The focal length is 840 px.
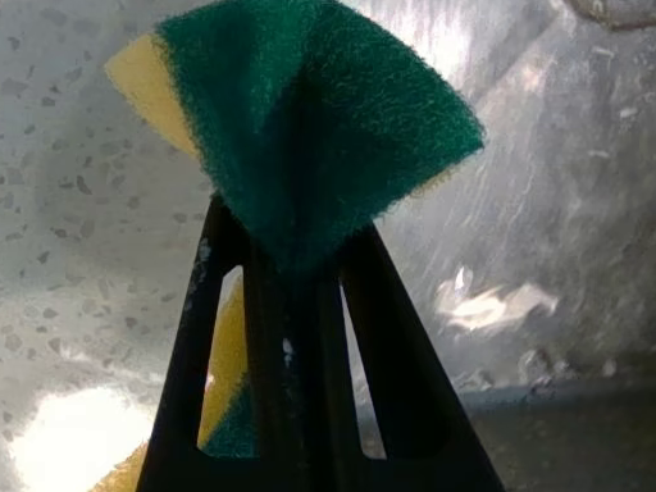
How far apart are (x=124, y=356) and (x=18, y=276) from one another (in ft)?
0.095

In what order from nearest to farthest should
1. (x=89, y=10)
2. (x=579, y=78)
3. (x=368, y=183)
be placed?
(x=368, y=183) → (x=89, y=10) → (x=579, y=78)

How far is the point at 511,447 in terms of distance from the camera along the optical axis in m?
0.465

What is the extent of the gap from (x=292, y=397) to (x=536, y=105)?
38.4cm

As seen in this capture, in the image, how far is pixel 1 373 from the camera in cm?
16.4

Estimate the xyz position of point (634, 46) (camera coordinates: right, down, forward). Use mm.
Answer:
(157, -103, 454)

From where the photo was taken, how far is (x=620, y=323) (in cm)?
51.0

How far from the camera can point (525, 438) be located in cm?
47.3

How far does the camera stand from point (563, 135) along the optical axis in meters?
0.459

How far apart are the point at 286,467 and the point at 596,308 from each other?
0.447 metres

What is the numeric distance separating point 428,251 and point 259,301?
0.363 metres

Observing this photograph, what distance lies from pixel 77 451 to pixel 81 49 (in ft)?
0.284

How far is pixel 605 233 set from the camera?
1.599 feet

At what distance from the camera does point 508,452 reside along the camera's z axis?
1.512ft

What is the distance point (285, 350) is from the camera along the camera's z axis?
0.096m

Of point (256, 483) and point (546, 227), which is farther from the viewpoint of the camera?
point (546, 227)

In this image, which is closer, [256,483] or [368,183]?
[256,483]

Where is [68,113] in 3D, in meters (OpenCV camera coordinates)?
(-0.048, -0.025, 0.150)

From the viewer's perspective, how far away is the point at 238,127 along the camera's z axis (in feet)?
0.340

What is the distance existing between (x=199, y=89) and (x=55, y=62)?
0.056m

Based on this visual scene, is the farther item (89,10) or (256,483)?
(89,10)

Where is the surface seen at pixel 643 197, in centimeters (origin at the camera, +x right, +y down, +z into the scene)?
(17.2, -2.7, 48.8)

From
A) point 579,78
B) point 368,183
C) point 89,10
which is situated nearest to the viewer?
point 368,183
